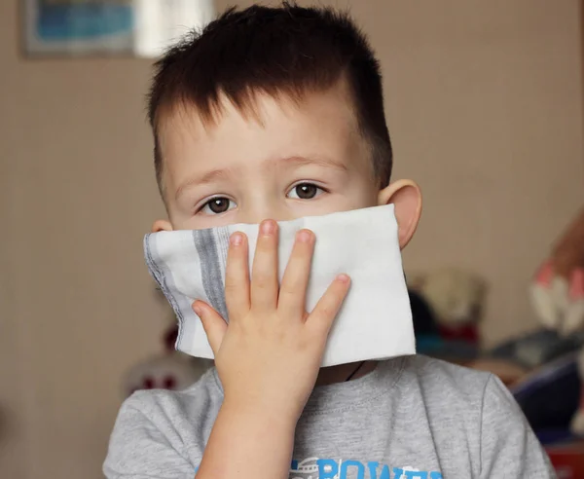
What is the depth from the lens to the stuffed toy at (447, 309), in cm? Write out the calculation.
Edge pixels: (408, 292), (487, 292)
Actual size across the line of sight ≈ 26.6 cm
Apparent size = 487 - 408 = 79 px
Focal length ≈ 780 px
Distance = focal length · actual size / apparent size = 780 · 26.6 / 79 = 262.6 cm
